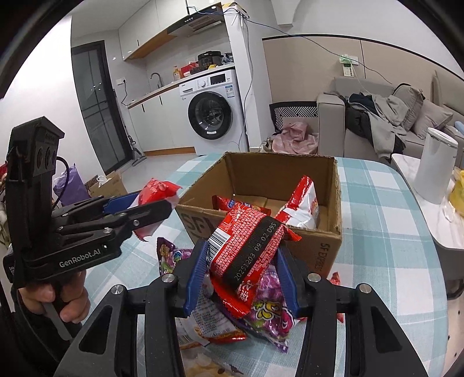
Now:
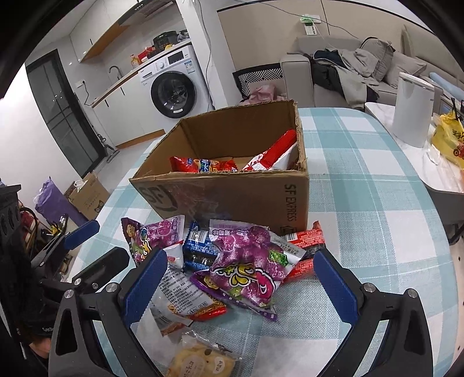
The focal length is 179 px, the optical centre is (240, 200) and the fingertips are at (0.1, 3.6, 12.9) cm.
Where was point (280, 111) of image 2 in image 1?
[319, 166]
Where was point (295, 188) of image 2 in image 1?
[329, 247]
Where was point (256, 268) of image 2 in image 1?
[283, 307]
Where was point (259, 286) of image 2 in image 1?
[282, 322]
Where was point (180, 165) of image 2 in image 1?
[221, 203]
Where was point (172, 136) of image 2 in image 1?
[215, 169]
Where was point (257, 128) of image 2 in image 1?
[296, 177]
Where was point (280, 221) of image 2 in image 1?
[307, 269]
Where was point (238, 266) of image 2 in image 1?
[266, 303]
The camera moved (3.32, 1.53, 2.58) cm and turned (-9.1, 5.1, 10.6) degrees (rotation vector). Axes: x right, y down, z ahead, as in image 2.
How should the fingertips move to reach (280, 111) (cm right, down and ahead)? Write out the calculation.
Same point in image 1: (319, 166)
Lens distortion: too large to triangulate
Depth ≈ 26.2 cm
Right of the camera ≈ 6.5 cm
Down from the camera ≈ -14.7 cm
Offset = (right, down, depth) − fingertips = (6.5, -14.7, 26.2) − (0.1, 3.6, 12.9) = (6.4, -18.3, 13.3) cm
Between the fingers? no
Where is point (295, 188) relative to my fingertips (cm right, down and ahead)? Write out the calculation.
Same point in image 1: (329, 247)
Lens distortion: too large to triangulate
Depth ≈ 15.1 cm
Right of the camera ≈ 4.8 cm
Down from the camera ≈ -1.1 cm
Offset = (right, down, depth) − fingertips = (4.8, -1.1, 15.1) − (0.1, 3.6, 12.9) = (4.7, -4.7, 2.2) cm
Between the fingers? no
